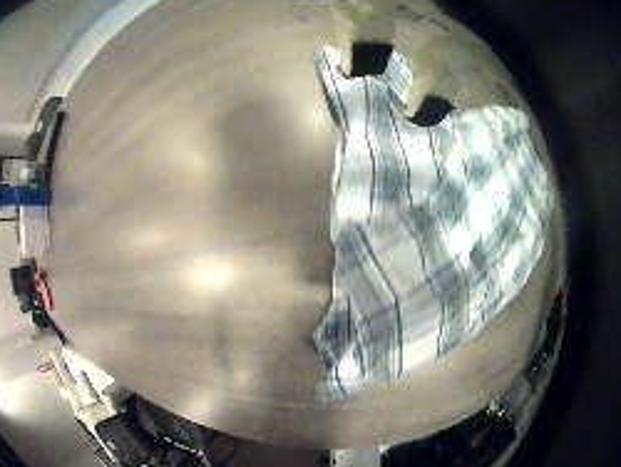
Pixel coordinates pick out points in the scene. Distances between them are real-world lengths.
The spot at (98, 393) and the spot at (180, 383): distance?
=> 84.8 inches
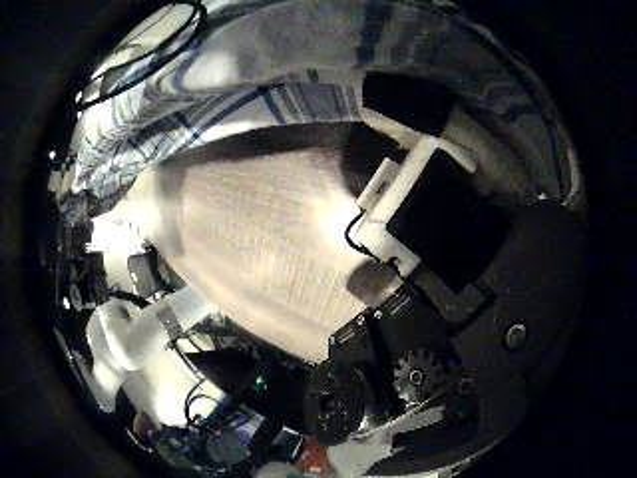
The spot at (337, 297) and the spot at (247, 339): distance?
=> 15.4 inches
